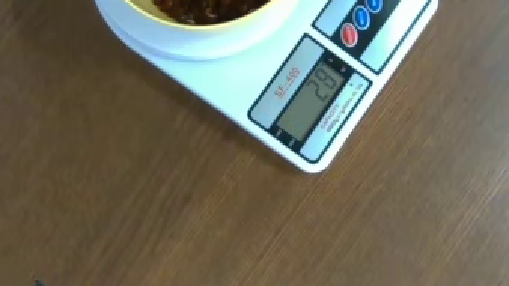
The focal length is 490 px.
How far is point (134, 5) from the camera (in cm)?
25.5
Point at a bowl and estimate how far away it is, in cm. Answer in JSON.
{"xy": [158, 32], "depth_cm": 27.1}
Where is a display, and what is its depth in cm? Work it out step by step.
Position in the image: (318, 91)
Endpoints: (287, 133), (333, 70)
Span in pixels = sqrt((333 - 287)^2 + (133 - 70)^2) = 78 px
Actual span ≈ 5.1 cm
Distance from the camera = focal length * actual span / span in pixels = 490 * 5.1 / 78 = 32.0 cm
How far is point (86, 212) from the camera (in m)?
0.33
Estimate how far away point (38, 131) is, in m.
0.34
